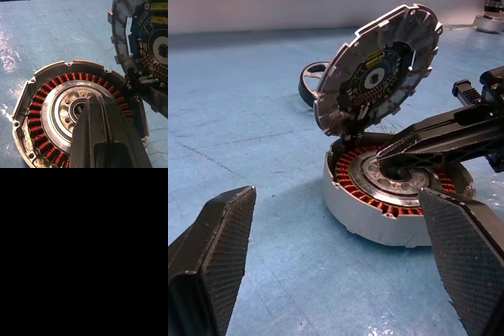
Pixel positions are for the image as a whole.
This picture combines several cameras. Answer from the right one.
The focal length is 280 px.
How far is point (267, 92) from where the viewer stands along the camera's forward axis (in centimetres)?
36.5

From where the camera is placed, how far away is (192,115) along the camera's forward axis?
29.6 cm

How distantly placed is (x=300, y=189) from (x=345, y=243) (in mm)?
60

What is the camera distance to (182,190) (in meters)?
0.199

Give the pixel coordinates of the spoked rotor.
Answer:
[313, 75]

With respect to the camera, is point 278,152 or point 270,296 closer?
point 270,296

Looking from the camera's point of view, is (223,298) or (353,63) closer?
(223,298)

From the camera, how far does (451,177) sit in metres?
0.191

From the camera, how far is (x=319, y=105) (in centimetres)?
16.0

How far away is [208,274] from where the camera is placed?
6.1 cm

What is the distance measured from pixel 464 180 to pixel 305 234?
0.108 m

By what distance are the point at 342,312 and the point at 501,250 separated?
0.338 feet

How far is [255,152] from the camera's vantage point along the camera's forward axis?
0.827 ft

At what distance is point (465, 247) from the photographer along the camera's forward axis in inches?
3.04

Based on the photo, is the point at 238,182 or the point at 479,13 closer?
the point at 238,182

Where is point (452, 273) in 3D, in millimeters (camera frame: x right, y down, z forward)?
(34, 31, 84)

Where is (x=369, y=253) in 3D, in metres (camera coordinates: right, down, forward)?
(0.021, 0.054, 0.176)

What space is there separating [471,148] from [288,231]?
122 millimetres
